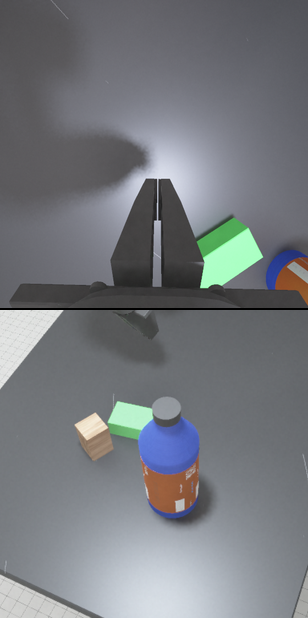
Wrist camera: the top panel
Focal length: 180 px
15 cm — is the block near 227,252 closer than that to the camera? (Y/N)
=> N
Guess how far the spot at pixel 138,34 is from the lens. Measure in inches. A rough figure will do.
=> about 7 in
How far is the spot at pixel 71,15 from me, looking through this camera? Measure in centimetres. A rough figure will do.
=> about 17 cm
